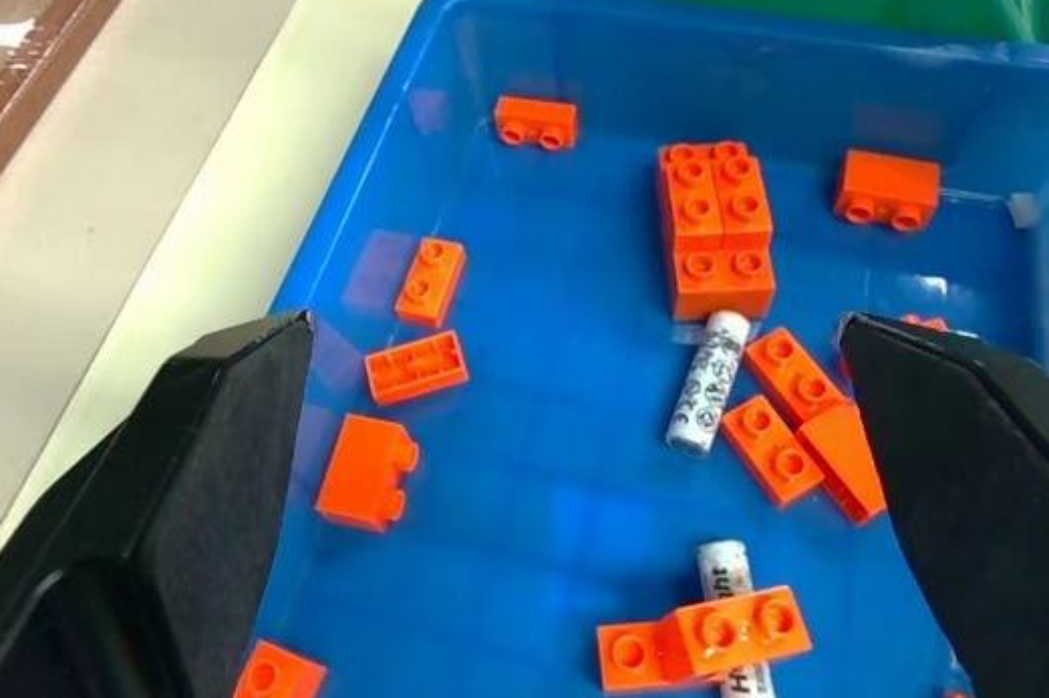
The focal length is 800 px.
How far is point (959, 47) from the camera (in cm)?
24.4
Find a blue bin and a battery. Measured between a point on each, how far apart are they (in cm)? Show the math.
Blue bin: pixel (550, 526), depth: about 23.5 cm
Battery: pixel (699, 411), depth: about 23.6 cm
Offset in the image plane: about 5.5 cm
Depth offset = 23.6 - 23.5 = 0.1 cm
Distance = sqrt(offset in the image plane^2 + depth offset^2) = sqrt(5.5^2 + 0.1^2) = 5.5 cm
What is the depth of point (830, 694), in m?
0.206
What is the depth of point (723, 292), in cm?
25.0
